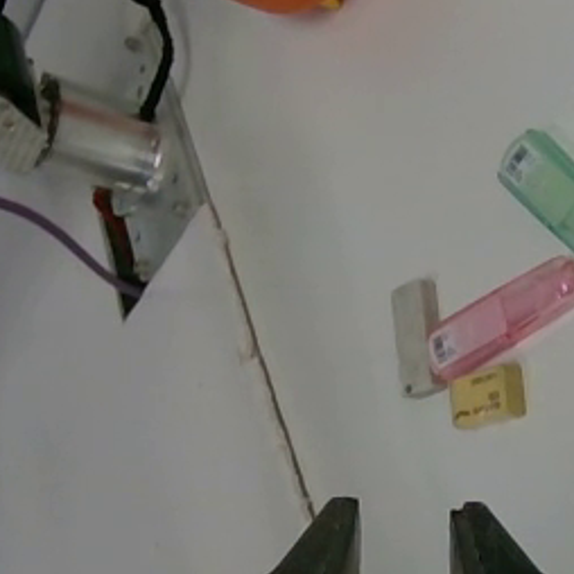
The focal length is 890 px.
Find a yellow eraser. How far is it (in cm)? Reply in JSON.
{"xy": [489, 396], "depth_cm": 38.6}
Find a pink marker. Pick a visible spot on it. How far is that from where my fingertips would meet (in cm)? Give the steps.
Where the fingertips would meet: pixel (401, 524), depth ≈ 14.9 cm
Pink marker: pixel (484, 328), depth ≈ 38.9 cm
Forward = object depth − fingertip depth = 38.9 − 14.9 = 24.0 cm
Right of the fingertips ≈ 3.2 cm
Down from the fingertips ≈ -5.1 cm
Total distance = √(forward² + right² + down²) = √(24.0² + 3.2² + (-5.1)²) = 24.7 cm
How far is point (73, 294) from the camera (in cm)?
74.2
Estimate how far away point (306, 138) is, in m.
0.523
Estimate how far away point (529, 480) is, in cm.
37.8
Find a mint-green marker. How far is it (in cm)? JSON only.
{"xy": [541, 175], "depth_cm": 37.4}
